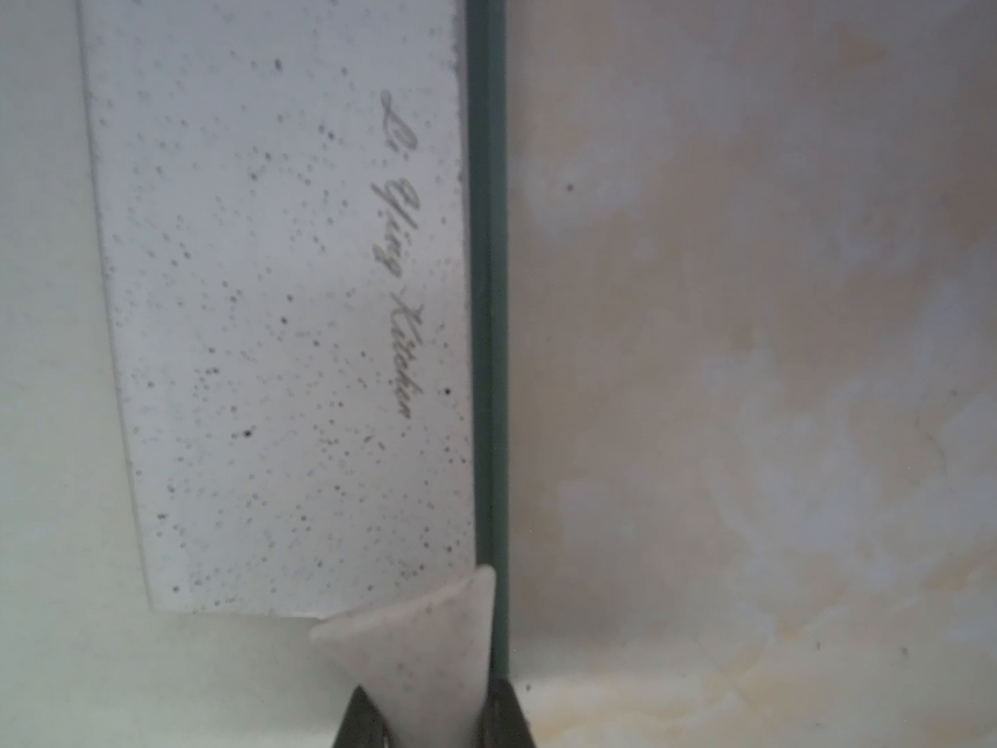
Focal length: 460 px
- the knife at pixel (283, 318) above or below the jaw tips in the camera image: above
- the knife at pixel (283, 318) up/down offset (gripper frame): 67 mm up
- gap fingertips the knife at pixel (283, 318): 74 mm
